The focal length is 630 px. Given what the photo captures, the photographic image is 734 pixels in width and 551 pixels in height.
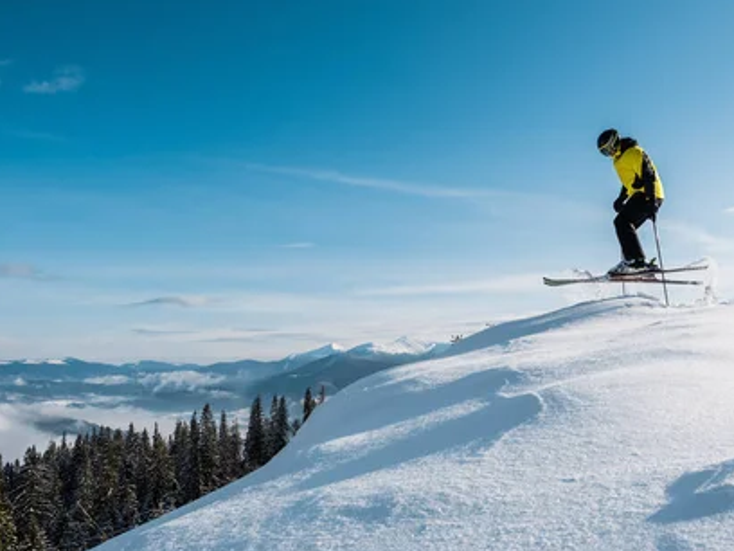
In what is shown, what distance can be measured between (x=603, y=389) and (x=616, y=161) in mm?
7736

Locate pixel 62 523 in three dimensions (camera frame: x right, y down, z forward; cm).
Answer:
(-3347, 2718, 6811)

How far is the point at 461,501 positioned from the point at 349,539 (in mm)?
669

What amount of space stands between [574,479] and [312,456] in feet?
7.95

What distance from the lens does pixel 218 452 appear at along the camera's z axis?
72.2 m

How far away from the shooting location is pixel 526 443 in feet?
14.1

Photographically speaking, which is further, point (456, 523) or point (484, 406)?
point (484, 406)

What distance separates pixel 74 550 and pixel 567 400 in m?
68.1

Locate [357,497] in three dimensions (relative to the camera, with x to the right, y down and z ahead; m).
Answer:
(-0.06, 1.35, 3.83)

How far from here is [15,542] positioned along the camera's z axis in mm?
43858

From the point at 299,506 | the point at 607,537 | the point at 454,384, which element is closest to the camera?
the point at 607,537

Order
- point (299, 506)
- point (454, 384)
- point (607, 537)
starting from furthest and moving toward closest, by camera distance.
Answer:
point (454, 384) > point (299, 506) > point (607, 537)

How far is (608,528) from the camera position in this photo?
9.94 feet

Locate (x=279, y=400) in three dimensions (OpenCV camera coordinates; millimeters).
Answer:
(-10695, 15339, 76495)

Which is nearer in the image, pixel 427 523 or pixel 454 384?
pixel 427 523

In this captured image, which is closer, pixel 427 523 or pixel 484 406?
pixel 427 523

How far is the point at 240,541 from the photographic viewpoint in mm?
3610

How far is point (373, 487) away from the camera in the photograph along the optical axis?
3988 mm

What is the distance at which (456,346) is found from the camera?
9.97 metres

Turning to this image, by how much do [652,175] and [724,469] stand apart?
907 cm

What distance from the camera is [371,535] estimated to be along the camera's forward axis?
334cm

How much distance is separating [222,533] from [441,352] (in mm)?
6725

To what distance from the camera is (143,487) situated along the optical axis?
73.3 metres
